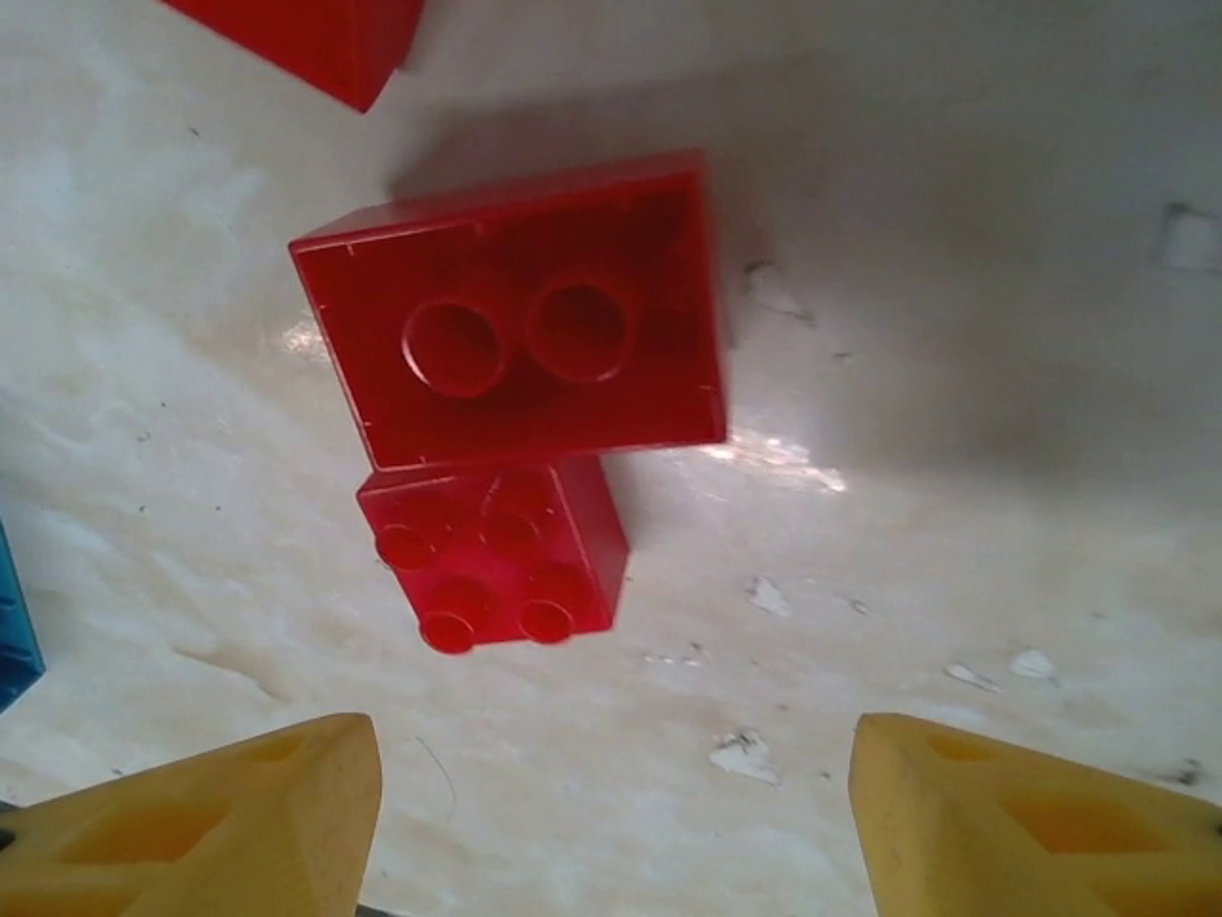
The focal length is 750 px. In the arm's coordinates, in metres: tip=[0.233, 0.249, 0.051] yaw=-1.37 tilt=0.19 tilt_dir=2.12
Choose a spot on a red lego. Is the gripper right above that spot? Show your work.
Red lego: pixel (527, 319)
Going straight down, the gripper lands at: (659, 550)
Offset right in the picture ≈ -0.015 m
Offset up in the picture ≈ 0.048 m
Picture right, in the arm's axes = (cos(yaw), sin(yaw)) = (cos(-1.37), sin(-1.37)) = (0.199, -0.980)
Picture up, in the arm's axes = (-sin(yaw), cos(yaw)) = (0.980, 0.199)
Move = offset right * picture right + offset up * picture up = -0.015 * (0.199, -0.980) + 0.048 * (0.980, 0.199) = (0.044, 0.024) m
New position = tip + move = (0.233, 0.249) + (0.044, 0.024) = (0.277, 0.273) m
Length of the move = sqrt(0.044^2 + 0.024^2) = 0.050 m
Lined up (within 0.02 m)? 0.050 >= 0.02, so no
